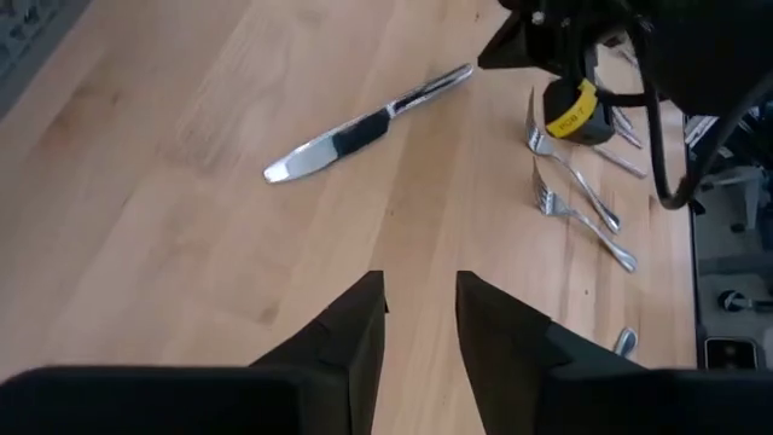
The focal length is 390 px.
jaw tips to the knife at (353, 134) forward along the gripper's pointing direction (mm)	184
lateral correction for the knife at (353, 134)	left
